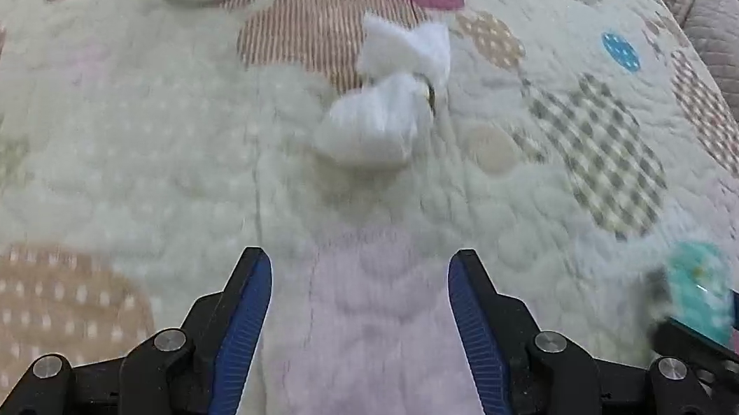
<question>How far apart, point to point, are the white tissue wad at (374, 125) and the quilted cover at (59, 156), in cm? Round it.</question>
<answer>14 centimeters</answer>
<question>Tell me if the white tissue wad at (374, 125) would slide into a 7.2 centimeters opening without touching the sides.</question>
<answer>yes</answer>
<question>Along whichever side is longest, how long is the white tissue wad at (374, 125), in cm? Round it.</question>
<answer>5 centimeters</answer>
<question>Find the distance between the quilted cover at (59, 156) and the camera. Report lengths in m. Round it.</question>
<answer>0.16 meters</answer>
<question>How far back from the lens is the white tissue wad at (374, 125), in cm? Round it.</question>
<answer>16 centimeters</answer>
